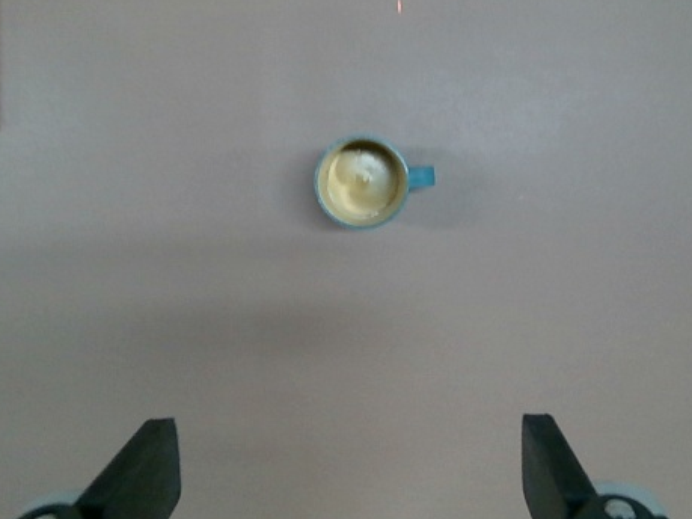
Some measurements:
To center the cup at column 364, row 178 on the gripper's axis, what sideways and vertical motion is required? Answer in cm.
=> Left 1.1 cm, then up 4.3 cm
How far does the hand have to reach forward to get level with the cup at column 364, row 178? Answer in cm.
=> Roughly 44.3 cm
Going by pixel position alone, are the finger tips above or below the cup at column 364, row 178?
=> Below
